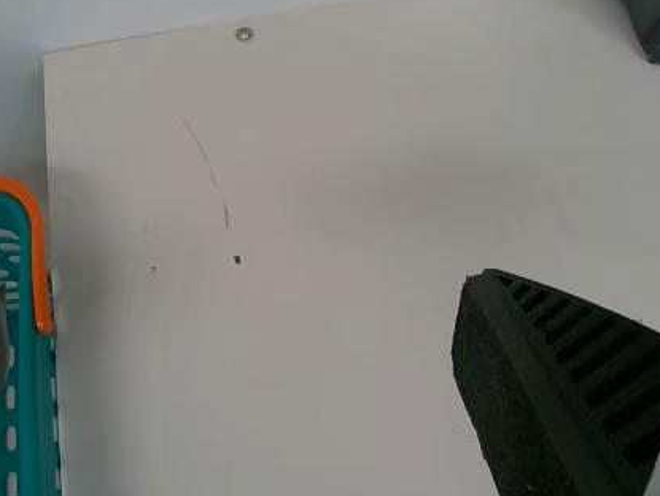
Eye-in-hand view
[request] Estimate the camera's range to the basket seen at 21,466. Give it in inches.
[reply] 11.7 in.
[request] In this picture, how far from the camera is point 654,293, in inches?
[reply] 16.9 in.
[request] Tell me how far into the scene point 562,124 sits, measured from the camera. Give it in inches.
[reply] About 19.1 in from the camera.
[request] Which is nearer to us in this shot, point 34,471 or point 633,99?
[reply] That's point 34,471.
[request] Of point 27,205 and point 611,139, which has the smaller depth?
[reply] Pretty sure it's point 27,205.
